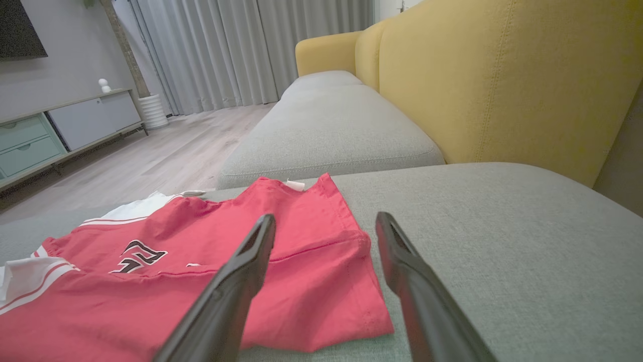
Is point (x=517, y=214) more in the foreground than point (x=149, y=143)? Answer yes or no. Yes
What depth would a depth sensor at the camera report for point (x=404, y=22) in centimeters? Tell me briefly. The depth is 88.0 cm.
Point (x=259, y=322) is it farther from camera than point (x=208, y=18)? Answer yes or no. No
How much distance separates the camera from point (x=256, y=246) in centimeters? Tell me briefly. The depth is 8.7 cm.
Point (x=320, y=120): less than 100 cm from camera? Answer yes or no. Yes
